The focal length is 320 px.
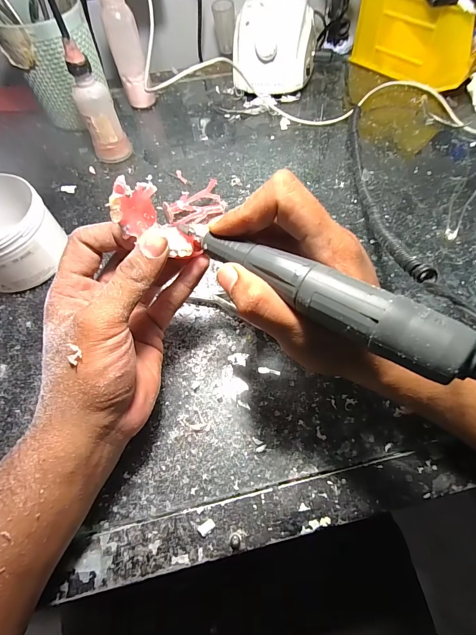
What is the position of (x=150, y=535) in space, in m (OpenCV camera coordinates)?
(-0.059, 0.148, 0.212)

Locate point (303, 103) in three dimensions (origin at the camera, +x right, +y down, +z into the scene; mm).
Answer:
(94, -297, 459)

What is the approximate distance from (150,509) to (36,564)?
0.218ft

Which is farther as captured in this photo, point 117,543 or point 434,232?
point 434,232

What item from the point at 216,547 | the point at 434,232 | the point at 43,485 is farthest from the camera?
the point at 434,232

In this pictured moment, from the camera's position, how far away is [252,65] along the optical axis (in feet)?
1.454

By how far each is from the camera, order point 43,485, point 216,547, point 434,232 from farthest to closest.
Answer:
1. point 434,232
2. point 216,547
3. point 43,485

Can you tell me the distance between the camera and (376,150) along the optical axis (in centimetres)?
40.0

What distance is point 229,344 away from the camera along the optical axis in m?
0.278

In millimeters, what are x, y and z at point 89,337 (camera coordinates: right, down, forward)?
(-79, 12, 177)

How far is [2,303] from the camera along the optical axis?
0.317 metres

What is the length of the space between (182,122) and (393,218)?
0.308 m

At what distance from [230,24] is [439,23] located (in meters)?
0.273

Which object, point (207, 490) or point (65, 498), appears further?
point (207, 490)

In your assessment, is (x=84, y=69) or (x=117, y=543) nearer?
(x=117, y=543)

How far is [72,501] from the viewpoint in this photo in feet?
0.595

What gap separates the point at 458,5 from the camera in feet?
1.248

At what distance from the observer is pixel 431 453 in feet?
0.728

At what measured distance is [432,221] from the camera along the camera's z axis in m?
0.336

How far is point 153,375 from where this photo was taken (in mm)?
223

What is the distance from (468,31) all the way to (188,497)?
0.587 m

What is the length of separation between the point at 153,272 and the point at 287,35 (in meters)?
0.421

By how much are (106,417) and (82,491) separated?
45 millimetres
